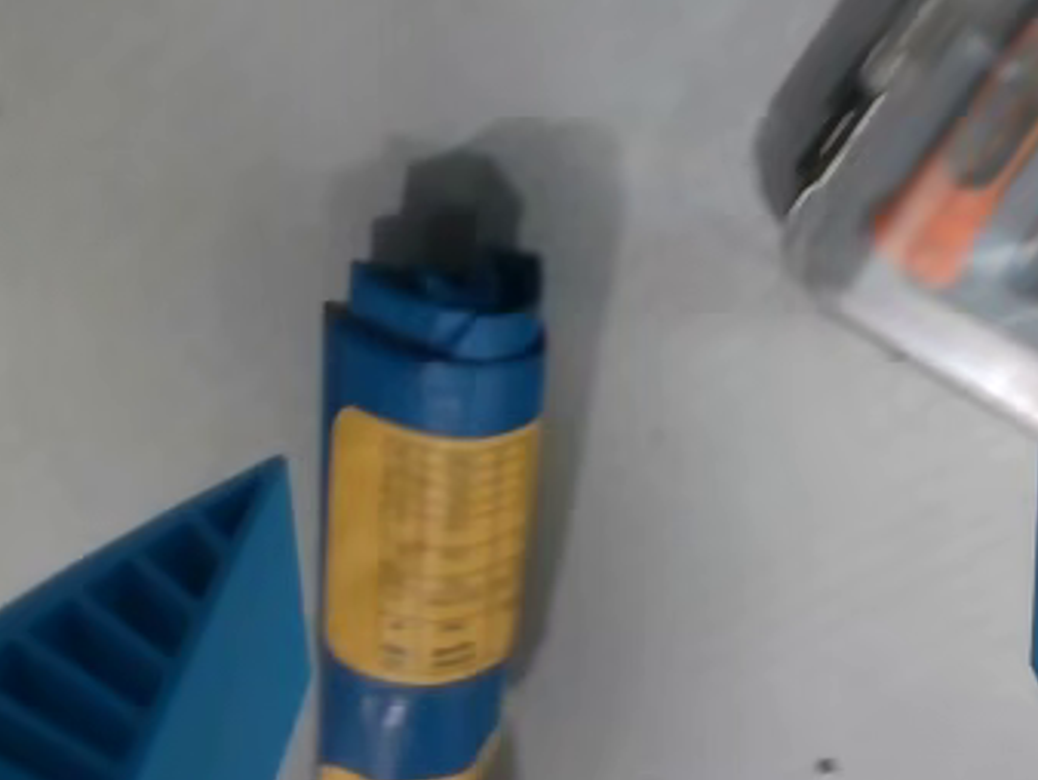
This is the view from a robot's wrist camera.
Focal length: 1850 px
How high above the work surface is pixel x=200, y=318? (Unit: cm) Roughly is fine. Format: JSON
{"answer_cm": 0}

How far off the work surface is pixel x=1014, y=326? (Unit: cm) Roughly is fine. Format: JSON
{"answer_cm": 2}

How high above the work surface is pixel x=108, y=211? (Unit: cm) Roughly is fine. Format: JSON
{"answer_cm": 0}

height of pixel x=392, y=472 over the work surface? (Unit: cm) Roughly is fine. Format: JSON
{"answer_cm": 3}

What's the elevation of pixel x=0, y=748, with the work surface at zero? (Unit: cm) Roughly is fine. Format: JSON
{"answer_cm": 21}

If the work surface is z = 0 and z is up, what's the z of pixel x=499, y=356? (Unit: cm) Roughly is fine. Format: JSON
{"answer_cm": 3}

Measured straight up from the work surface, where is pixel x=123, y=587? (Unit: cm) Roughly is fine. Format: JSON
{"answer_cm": 19}

